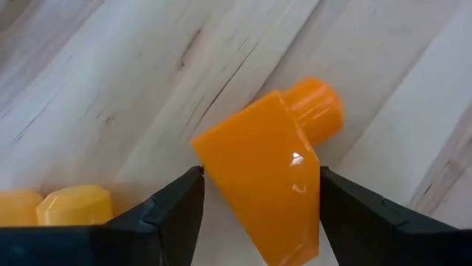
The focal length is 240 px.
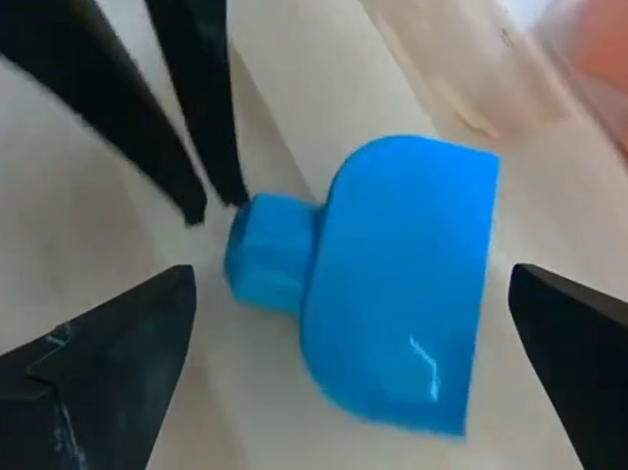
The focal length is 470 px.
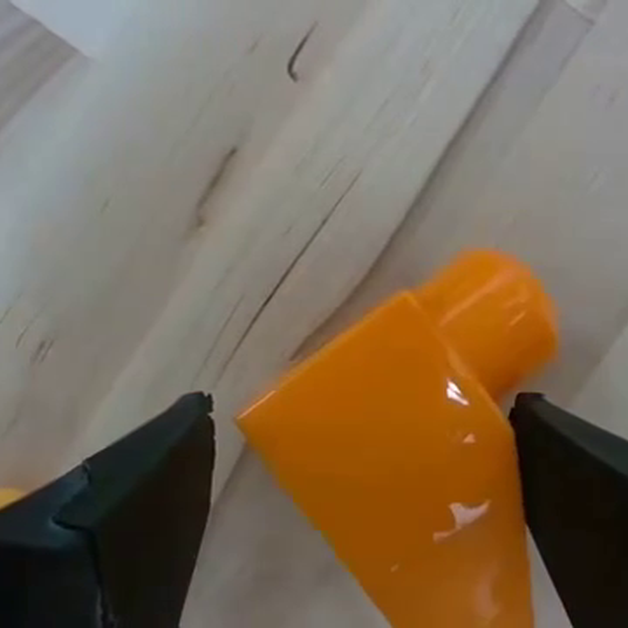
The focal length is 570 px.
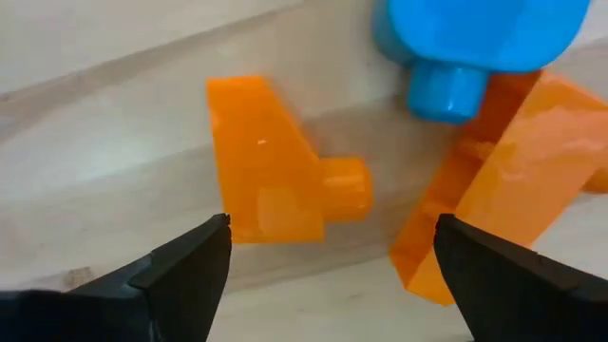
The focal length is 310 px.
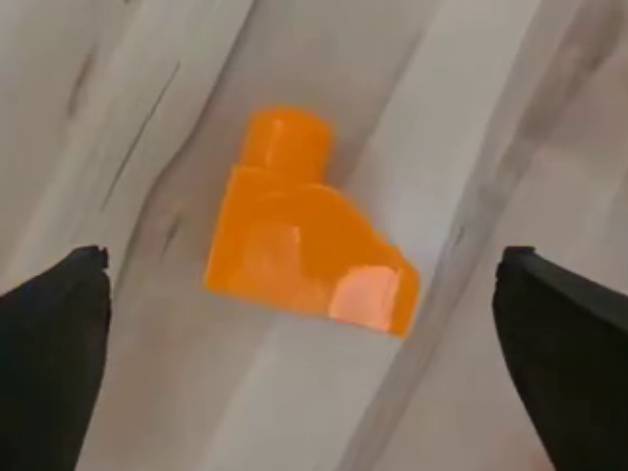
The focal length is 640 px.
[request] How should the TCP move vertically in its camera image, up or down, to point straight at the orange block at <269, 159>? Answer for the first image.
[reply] Up
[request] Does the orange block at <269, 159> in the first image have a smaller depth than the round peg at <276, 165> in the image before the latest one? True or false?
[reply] True
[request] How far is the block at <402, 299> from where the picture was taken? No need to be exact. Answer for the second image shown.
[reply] 0.09 meters
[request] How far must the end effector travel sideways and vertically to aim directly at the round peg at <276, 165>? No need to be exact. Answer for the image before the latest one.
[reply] Left by 0.02 meters, then up by 0.02 meters
